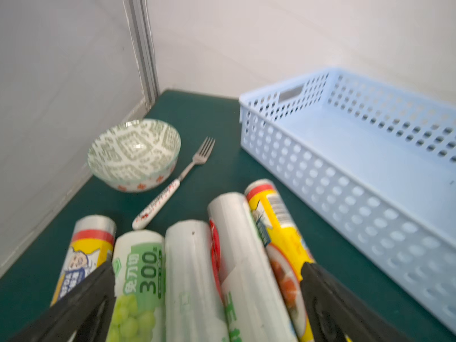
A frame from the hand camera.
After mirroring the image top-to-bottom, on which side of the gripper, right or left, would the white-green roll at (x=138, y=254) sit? left
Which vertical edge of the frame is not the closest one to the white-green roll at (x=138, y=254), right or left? right
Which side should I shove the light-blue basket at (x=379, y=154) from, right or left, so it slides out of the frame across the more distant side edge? right
